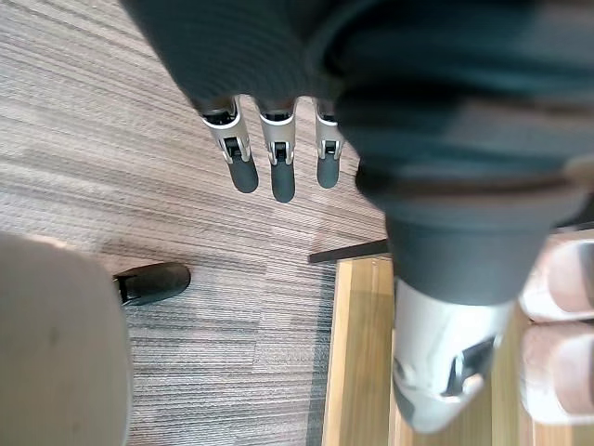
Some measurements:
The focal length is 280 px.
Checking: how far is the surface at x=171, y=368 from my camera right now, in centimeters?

49.9 cm.

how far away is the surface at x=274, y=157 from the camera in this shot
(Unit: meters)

0.170 m.

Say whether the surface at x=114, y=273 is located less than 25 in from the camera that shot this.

Yes.

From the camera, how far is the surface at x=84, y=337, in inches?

5.9 in.

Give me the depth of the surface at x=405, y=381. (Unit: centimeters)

8.8 cm.

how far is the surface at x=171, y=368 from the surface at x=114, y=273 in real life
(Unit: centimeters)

19.2 cm.

